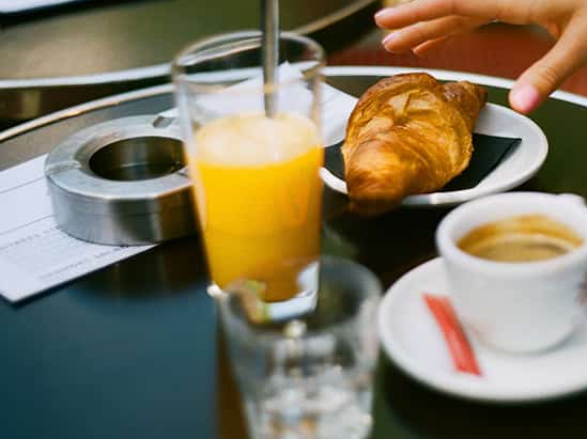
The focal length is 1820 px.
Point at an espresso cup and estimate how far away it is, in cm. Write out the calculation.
Pixel: (521, 267)
Edges: (489, 344), (549, 194)
Apparent size = sqrt((549 - 489)^2 + (344 - 194)^2) = 162 px
Real size: about 7.3 cm
Depth = focal length * real size / apparent size = 1820 * 7.3 / 162 = 82.0 cm
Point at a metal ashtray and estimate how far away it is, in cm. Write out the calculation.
Pixel: (122, 183)
Edges: (46, 179), (189, 184)
Apparent size = sqrt((189 - 46)^2 + (184 - 179)^2) = 143 px
Real size: about 7.5 cm
Depth = focal length * real size / apparent size = 1820 * 7.5 / 143 = 95.5 cm
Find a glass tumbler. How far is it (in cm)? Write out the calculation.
Pixel: (255, 163)
Edges: (237, 33), (276, 317)
Apparent size = sqrt((276 - 237)^2 + (317 - 33)^2) = 287 px
Real size: about 13.8 cm
Depth = focal length * real size / apparent size = 1820 * 13.8 / 287 = 87.5 cm
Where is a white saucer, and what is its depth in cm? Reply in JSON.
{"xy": [515, 371], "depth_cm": 82.1}
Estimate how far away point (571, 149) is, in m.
1.067
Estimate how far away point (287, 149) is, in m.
0.877
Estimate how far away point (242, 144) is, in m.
0.870
